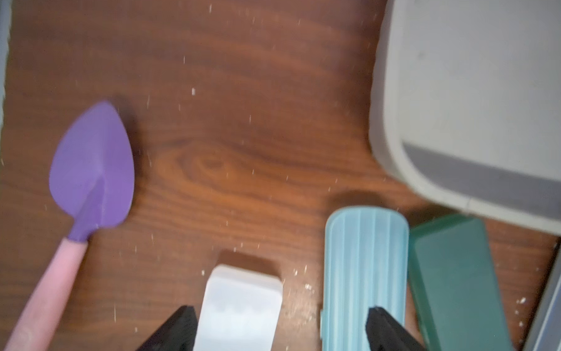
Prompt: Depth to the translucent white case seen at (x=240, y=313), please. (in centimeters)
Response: About 18.0 cm.

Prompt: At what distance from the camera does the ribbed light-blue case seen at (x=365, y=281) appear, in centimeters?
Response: About 19.1 cm.

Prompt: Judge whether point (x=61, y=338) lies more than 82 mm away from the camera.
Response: Yes.

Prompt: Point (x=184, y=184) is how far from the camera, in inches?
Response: About 7.9 in.

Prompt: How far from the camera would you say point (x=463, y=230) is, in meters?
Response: About 0.190 m.

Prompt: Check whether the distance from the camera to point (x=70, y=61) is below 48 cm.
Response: Yes.

